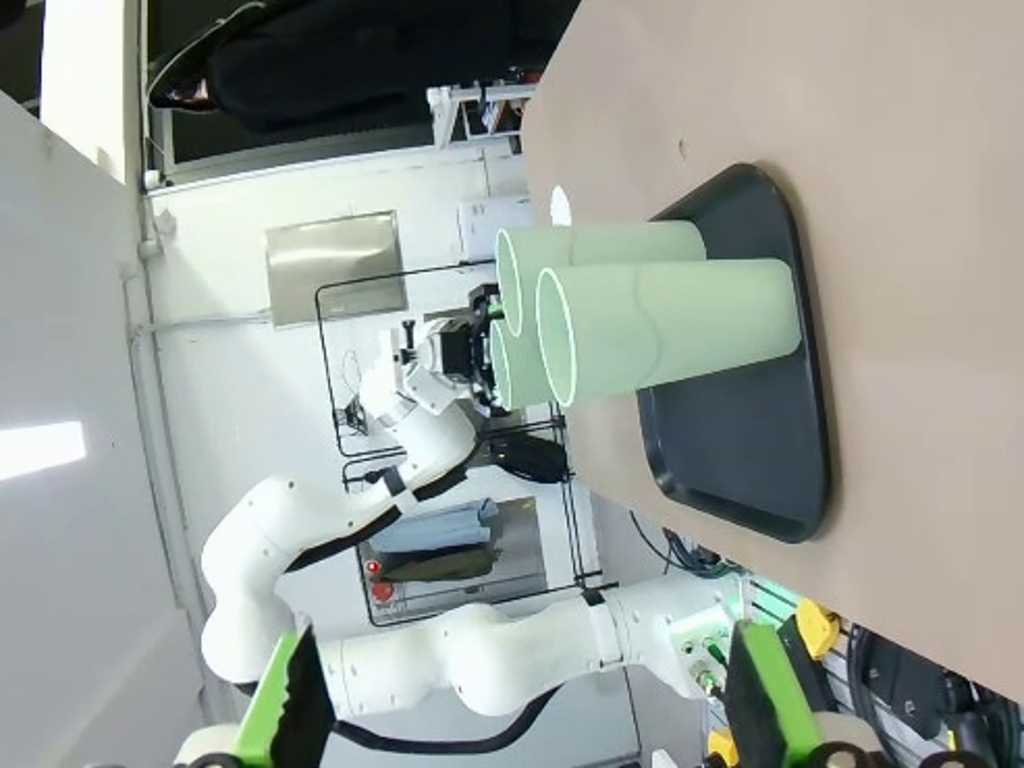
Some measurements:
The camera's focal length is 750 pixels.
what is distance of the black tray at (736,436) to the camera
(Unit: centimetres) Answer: 58.3 centimetres
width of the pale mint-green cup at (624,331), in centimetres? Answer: 7.0 centimetres
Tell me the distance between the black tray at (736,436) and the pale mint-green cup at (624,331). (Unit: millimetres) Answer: 207 millimetres
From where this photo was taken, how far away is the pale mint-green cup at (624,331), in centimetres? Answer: 42.1 centimetres
